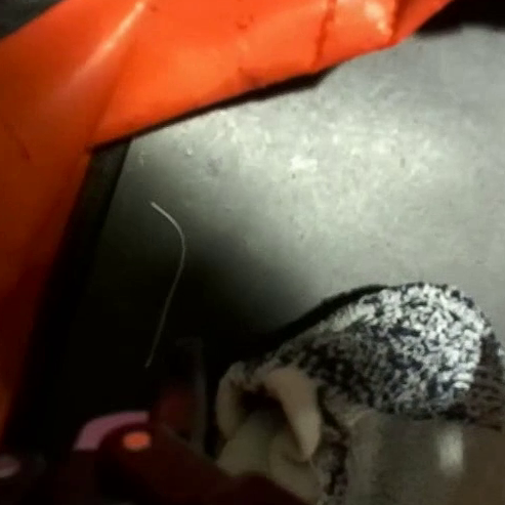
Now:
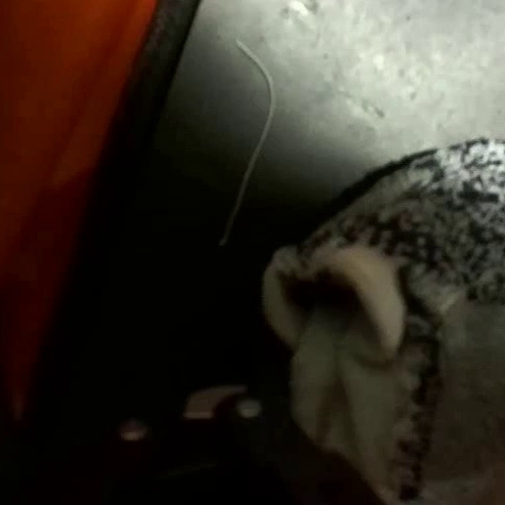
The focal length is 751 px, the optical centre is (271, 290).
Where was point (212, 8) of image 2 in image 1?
[130, 179]
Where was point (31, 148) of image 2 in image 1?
out of view
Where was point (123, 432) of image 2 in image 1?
on the gripper
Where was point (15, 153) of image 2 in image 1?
out of view
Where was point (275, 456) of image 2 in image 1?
on the gripper
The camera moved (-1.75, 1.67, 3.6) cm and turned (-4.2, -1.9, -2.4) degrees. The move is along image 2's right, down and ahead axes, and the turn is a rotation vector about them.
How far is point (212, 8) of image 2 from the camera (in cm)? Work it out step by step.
Same point in image 1: (130, 179)
Lens distortion: small
Without the rotation = (130, 179) rotated by (4.2, 1.9, 2.4) degrees = (160, 117)
Parallax in y = 117 - 8 = 109 px
Pixels from centre = 117 - 290 = -173 px
Depth = (focal length × move down - pixels from centre × move ahead) / parallax = (751 × 1.67 - (-173) × 3.6) / 109 = (1254.17 - (-622.8)) / 109 = 1876.97 / 109 = 17.2 cm
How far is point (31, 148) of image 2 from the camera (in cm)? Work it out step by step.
Same point in image 1: out of view, so can't triangulate
Depth ≈ 14.4 cm
